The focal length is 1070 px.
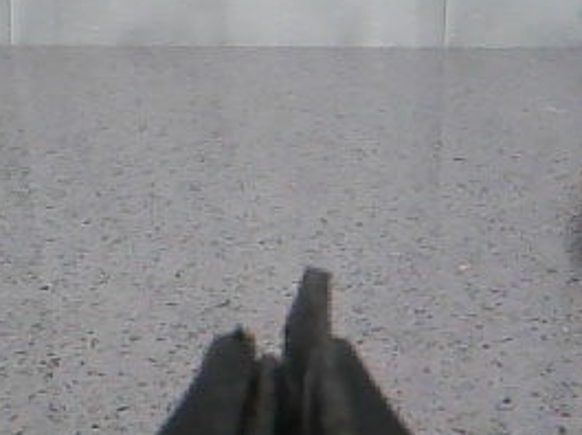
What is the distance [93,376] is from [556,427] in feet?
0.461

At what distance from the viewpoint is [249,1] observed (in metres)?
0.774

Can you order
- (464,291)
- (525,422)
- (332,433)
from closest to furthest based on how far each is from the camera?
1. (332,433)
2. (525,422)
3. (464,291)

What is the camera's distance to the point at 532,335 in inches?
14.25

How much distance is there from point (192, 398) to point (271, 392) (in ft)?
0.051

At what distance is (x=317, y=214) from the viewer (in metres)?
0.468

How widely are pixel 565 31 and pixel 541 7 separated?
26 mm

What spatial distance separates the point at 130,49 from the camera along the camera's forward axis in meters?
0.775

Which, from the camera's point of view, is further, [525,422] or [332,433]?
[525,422]

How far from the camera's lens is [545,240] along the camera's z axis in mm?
439

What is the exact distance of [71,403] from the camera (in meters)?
0.325

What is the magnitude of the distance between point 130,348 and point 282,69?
1.298 ft

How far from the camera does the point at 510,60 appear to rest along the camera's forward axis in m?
0.737

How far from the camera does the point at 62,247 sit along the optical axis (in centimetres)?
43.7

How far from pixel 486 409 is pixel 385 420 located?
0.226 m

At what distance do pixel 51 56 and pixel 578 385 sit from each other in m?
0.529

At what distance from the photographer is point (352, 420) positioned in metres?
0.099

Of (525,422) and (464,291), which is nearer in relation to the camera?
(525,422)

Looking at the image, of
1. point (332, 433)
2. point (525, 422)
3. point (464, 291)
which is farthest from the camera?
point (464, 291)

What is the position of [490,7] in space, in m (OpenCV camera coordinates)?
(0.143, -0.150, 0.766)

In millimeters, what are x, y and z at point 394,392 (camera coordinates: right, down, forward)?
(31, 53, 329)

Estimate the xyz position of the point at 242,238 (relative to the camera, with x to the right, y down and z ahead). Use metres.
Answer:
(-0.020, 0.009, 0.443)

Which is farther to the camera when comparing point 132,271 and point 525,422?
point 132,271
